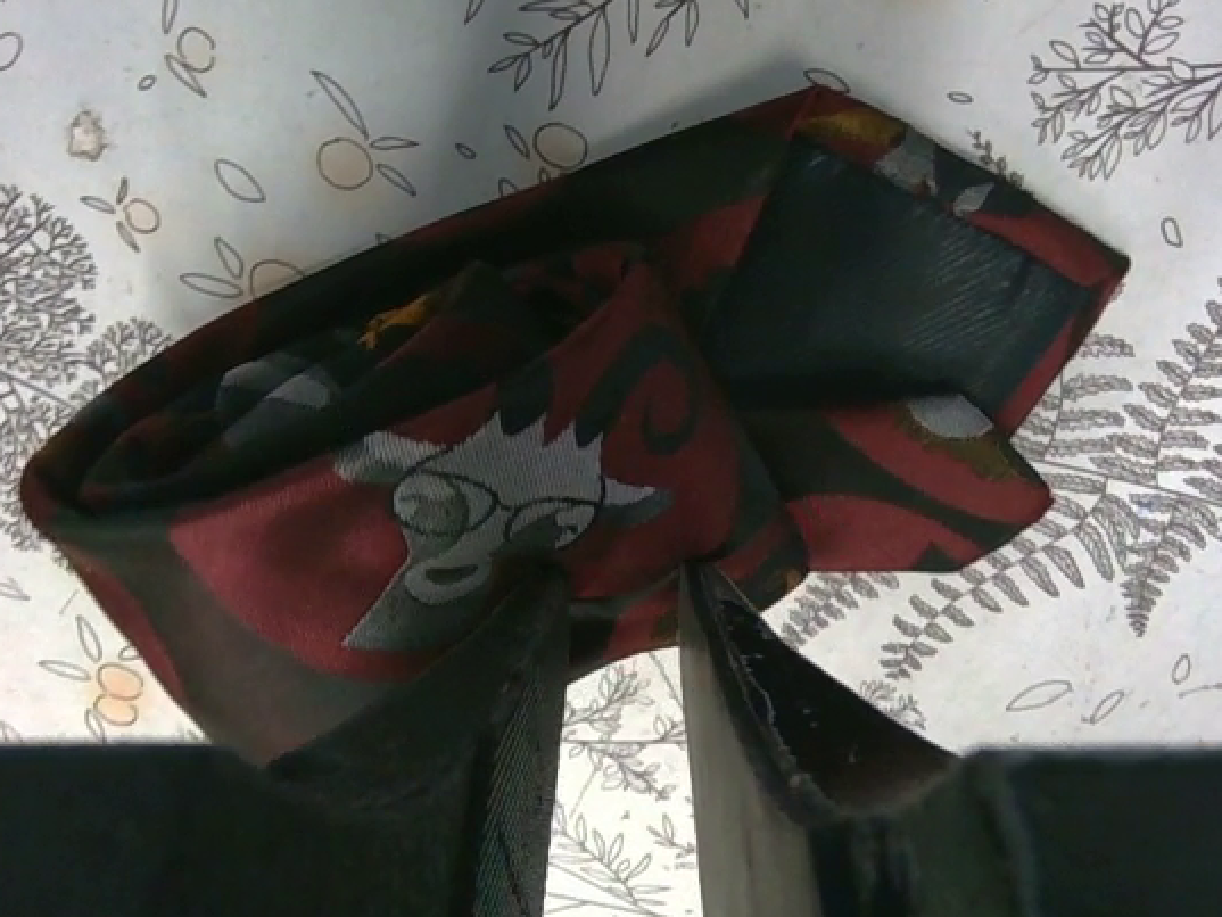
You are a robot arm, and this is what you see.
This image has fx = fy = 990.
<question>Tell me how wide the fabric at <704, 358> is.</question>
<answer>Something like 7.1 cm.</answer>
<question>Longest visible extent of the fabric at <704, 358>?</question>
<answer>My estimate is 15.0 cm.</answer>
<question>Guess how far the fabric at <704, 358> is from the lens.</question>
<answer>Somewhere near 13.9 cm.</answer>
